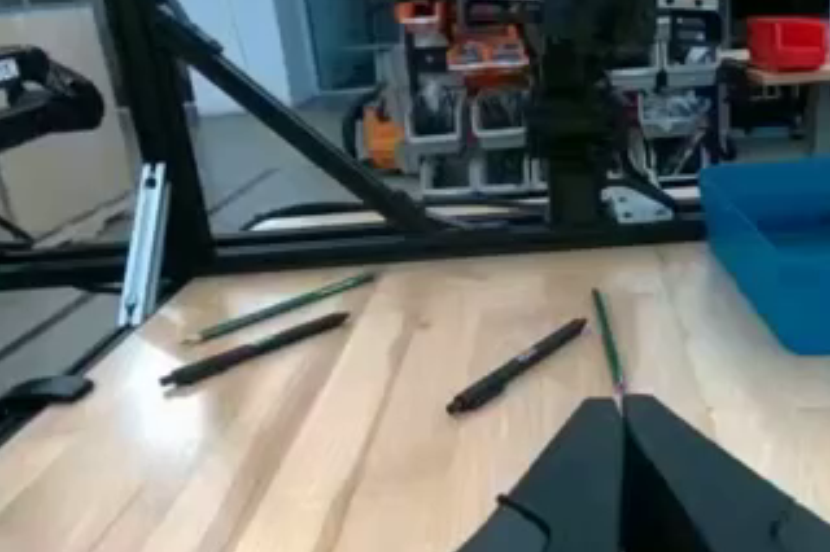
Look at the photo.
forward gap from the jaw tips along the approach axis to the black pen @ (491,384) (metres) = 0.357
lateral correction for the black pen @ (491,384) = left
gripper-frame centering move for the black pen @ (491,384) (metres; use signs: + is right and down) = -0.037, 0.178
